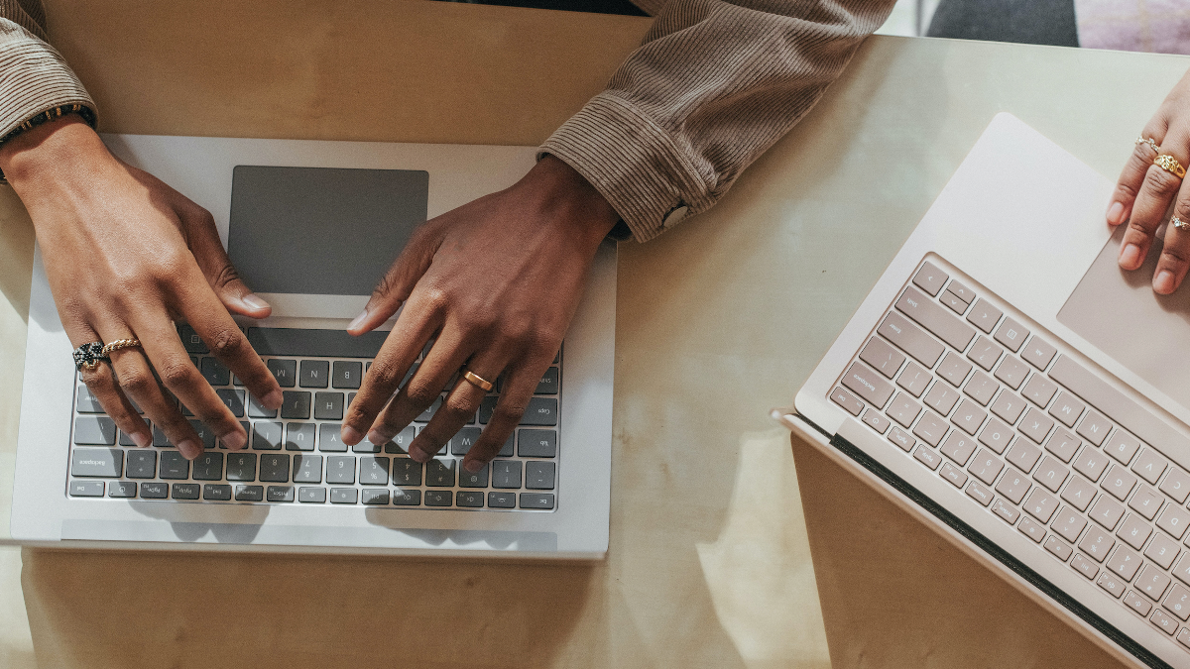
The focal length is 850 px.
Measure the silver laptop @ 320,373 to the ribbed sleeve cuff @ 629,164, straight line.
That's roughly 8.4 inches.
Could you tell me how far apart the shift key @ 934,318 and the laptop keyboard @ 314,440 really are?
13.9 inches
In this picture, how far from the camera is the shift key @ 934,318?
Roughly 18.8 inches.
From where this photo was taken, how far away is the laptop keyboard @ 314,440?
Somewhere near 18.8 inches.
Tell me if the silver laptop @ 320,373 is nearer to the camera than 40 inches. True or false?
True.
